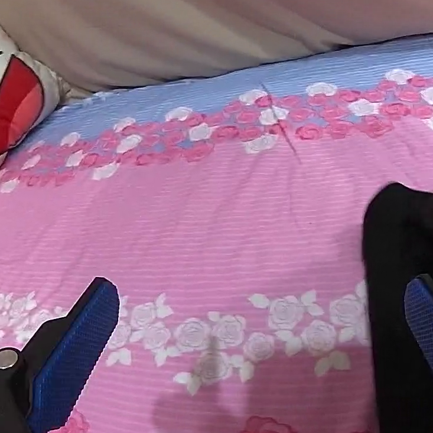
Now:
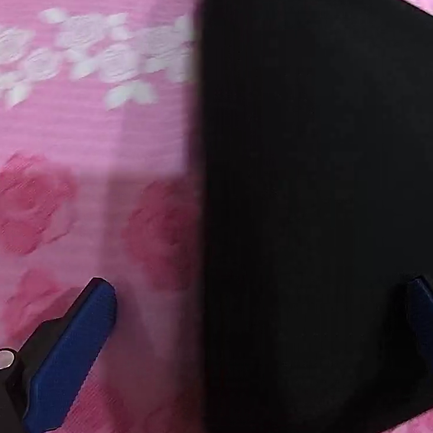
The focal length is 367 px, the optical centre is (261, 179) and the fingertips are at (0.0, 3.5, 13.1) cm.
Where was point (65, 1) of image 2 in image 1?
[266, 284]
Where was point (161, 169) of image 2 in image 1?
[359, 418]
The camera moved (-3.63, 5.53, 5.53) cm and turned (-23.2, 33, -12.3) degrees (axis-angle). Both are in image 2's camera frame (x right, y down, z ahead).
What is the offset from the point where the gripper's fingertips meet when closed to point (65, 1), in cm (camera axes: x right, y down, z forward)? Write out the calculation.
Same point in image 1: (266, 284)
Lens distortion: too large to triangulate
Depth by eye ≈ 16.0 cm
Right of the camera ≈ -10.5 cm
Down from the camera ≈ -9.6 cm
Offset = (right, down, depth) - fingertips = (-10.5, -9.6, 16.0) - (0.0, 3.5, 13.1) = (-10.5, -13.1, 2.9) cm
Between the fingers? no
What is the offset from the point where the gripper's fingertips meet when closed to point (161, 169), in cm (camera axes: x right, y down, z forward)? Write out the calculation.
Same point in image 1: (359, 418)
Lens distortion: too large to triangulate
Depth by eye ≈ 13.9 cm
Right of the camera = (x - centre x) · depth / focal length = (161 - 261) · 13.9 / 367 = -3.8 cm
Down from the camera = (y - centre y) · depth / focal length = (169 - 179) · 13.9 / 367 = -0.4 cm
Offset = (right, down, depth) - fingertips = (-3.8, -0.4, 13.9) - (0.0, 3.5, 13.1) = (-3.8, -3.9, 0.8) cm
Between the fingers? no
